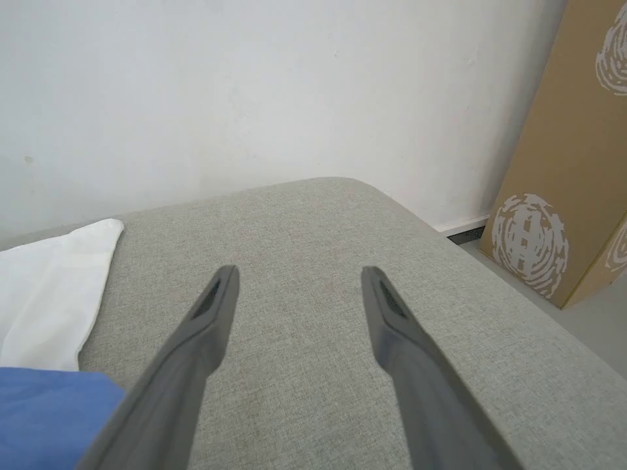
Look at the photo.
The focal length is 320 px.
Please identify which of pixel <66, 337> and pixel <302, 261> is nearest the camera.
Pixel <66, 337>

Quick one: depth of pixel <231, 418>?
17.2 centimeters

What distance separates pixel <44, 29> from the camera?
31.8 centimeters

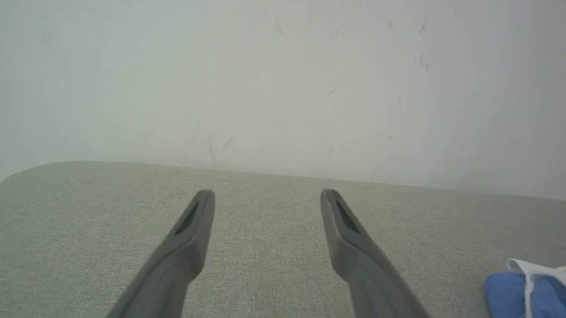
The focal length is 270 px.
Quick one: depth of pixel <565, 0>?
44.3 centimeters

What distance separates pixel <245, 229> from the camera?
30.3 centimeters

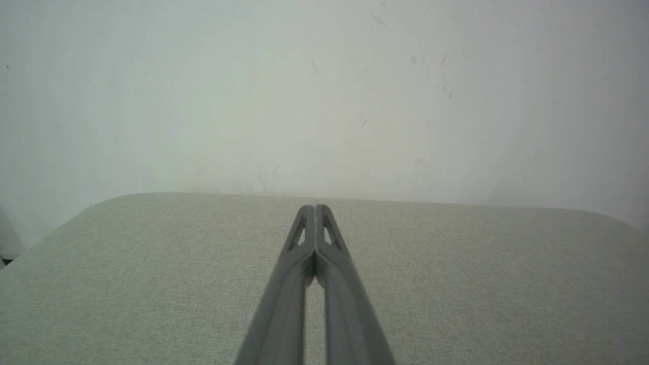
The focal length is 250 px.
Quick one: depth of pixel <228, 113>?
47.6 centimeters

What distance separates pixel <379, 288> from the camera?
26.6 centimeters

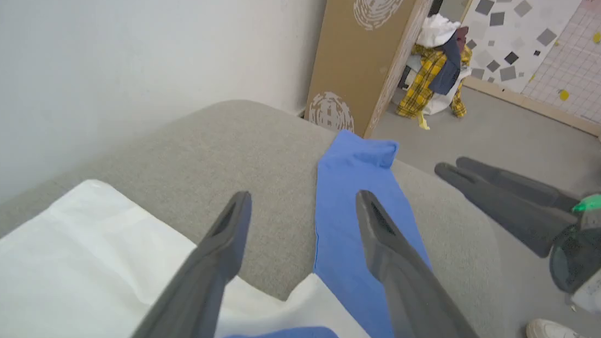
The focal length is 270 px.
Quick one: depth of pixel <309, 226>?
28.3 centimeters

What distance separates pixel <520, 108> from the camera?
151.2 centimeters

